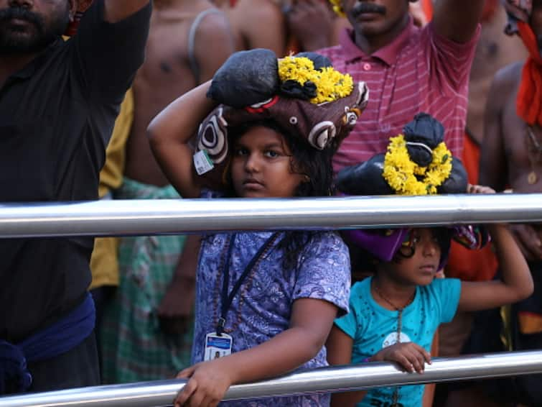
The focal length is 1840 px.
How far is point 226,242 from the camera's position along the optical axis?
4516mm

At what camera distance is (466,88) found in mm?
6109

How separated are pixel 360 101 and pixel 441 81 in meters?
1.46

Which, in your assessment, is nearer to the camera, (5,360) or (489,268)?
(5,360)

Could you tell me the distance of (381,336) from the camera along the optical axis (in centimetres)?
508

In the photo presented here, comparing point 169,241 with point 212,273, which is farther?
point 169,241

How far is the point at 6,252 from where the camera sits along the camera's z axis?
4133 mm

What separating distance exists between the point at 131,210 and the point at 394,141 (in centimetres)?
193

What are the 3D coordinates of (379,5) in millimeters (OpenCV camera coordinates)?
(353, -644, 6000)

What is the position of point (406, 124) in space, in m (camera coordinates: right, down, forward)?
(0.40, -0.24, 5.47)

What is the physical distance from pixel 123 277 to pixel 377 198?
4224 millimetres

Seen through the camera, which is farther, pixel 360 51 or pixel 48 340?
pixel 360 51

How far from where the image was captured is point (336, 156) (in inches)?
231

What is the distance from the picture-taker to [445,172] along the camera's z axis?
495 centimetres

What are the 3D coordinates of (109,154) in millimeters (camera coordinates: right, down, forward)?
(-675, -205, 7691)

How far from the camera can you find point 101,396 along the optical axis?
10.3 ft

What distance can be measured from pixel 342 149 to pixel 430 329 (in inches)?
31.8

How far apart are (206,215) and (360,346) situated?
6.21 ft

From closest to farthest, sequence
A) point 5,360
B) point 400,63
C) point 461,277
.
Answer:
point 5,360
point 400,63
point 461,277

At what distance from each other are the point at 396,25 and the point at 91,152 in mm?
1999

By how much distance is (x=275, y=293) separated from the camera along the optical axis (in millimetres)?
4281

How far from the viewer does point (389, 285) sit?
5250 mm

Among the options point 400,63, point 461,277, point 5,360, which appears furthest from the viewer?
point 461,277
